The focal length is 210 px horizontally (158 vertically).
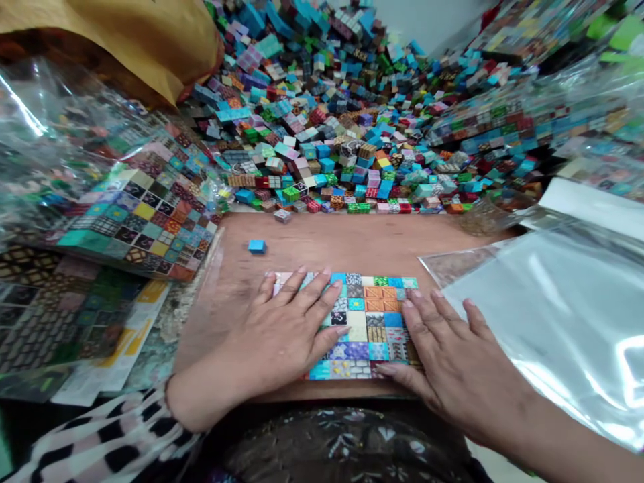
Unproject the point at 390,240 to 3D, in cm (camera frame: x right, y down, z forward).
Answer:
(11.6, -0.3, 35.3)

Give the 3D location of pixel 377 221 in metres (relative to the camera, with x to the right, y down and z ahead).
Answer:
(0.102, -0.048, 0.383)

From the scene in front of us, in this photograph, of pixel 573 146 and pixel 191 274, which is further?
pixel 573 146

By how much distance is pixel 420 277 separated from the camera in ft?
1.037

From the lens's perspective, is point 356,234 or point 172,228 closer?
point 172,228

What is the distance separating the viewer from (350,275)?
272 millimetres

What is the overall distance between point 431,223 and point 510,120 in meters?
0.262

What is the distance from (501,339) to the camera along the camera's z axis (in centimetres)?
25.5

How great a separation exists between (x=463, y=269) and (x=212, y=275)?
14.77 inches

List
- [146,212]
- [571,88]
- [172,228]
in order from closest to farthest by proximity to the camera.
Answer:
[146,212]
[172,228]
[571,88]

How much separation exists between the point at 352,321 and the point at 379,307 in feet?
0.126

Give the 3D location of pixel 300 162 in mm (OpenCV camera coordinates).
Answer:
(-33, -169, 351)

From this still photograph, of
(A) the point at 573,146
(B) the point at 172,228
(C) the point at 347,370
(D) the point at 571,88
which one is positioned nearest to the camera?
(C) the point at 347,370

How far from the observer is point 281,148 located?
361 mm

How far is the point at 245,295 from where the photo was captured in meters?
0.286

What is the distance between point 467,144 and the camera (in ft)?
1.369

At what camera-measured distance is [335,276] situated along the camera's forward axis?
272 mm

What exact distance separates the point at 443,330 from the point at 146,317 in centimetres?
35.0

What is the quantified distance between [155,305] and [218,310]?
0.088 meters

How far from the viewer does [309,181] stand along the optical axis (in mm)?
363

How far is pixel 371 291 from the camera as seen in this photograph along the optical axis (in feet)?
0.857

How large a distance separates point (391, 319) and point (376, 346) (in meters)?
0.040

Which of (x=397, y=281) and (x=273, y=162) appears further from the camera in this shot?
(x=273, y=162)
